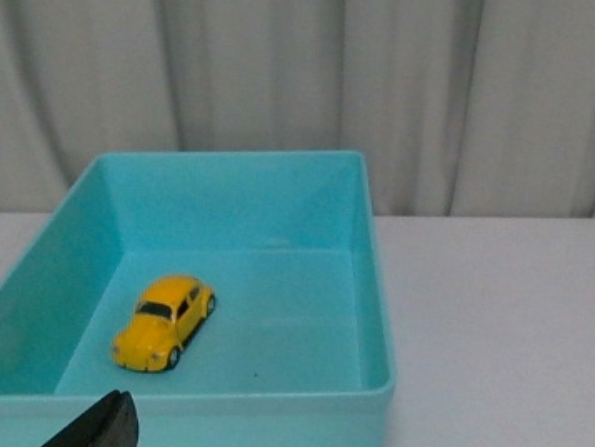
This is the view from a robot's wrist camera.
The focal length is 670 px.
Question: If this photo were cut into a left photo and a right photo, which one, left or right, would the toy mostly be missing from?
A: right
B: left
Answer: A

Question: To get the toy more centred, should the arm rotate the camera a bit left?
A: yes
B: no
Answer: A

